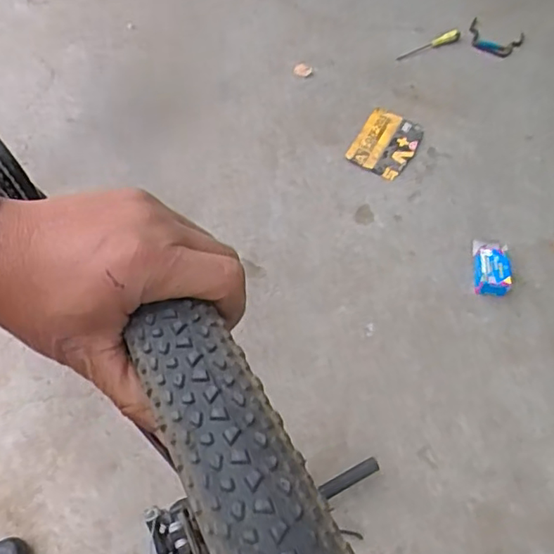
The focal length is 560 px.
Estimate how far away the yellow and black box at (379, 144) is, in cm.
166.6
